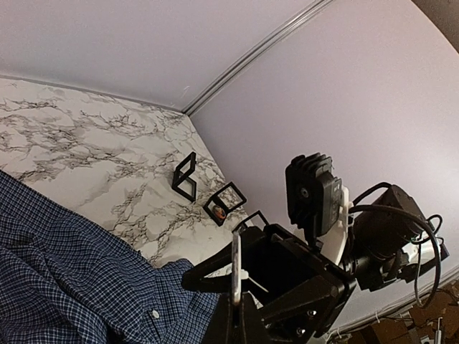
Operator: Forward distance along the gripper's axis, fingertips to the garment at (75,284)? (in cm) Round it. Don't use digits.
Robot: seven centimetres
Operator: I need to center on the garment at (75,284). Shift left or right?
Robot: left
